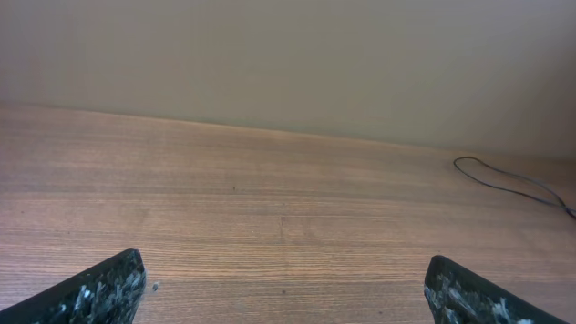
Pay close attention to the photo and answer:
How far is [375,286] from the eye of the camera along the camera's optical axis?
0.316m

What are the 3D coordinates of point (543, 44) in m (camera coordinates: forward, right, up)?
(0.632, 0.554, 0.256)

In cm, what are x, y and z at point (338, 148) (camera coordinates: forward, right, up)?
(60.7, 10.3, 2.7)

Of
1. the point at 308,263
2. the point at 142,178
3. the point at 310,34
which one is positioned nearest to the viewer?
the point at 308,263

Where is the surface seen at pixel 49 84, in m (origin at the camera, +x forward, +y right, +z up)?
(0.541, -0.438, 0.143)

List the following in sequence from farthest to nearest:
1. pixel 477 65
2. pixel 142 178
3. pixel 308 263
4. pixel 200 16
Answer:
pixel 477 65 > pixel 200 16 > pixel 142 178 > pixel 308 263

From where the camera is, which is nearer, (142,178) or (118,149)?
(142,178)

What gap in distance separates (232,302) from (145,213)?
15.9 centimetres

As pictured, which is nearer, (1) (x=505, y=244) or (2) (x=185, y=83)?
(1) (x=505, y=244)

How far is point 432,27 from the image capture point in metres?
0.584

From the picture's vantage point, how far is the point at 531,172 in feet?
2.230

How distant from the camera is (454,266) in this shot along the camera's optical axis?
0.271 feet

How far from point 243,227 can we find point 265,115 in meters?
0.323

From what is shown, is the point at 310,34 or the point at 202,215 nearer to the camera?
the point at 202,215

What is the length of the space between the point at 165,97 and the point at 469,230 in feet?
1.905

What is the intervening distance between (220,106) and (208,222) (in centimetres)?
31.5

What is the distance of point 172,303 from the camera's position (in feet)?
0.853

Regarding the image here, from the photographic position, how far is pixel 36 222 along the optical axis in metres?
0.311

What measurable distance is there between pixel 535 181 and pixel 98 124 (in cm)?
89.5

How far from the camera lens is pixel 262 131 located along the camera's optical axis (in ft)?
2.013

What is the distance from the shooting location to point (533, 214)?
1.672 feet

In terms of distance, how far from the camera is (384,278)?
1.076ft

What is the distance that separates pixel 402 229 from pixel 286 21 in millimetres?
412
